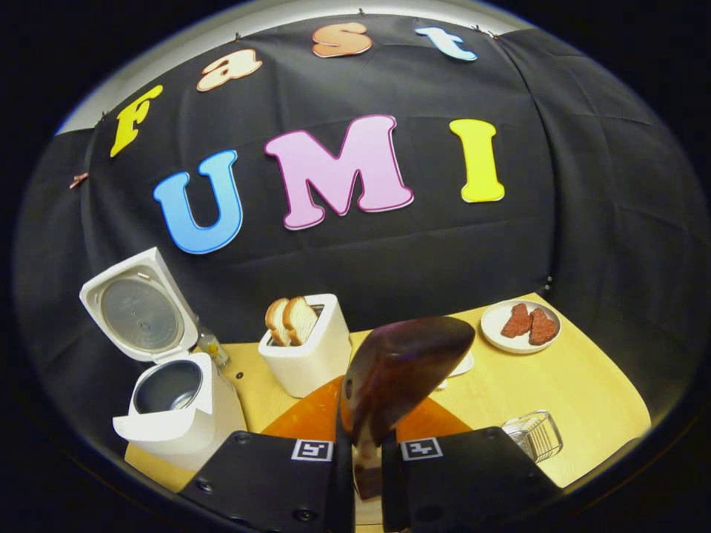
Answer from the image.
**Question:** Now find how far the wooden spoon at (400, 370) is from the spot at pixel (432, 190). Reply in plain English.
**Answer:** Estimated: 25.3 inches.

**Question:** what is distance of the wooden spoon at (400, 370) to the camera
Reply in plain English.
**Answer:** The wooden spoon at (400, 370) sits about 2.3 inches away.

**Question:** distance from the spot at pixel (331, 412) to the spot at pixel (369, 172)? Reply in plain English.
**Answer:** Roughly 24.1 inches.

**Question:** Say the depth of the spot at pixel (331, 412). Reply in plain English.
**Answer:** 3.6 inches or so.

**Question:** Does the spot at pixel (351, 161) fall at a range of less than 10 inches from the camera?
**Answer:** no

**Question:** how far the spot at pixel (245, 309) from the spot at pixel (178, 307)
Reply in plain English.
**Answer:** Somewhere around 13.4 inches.

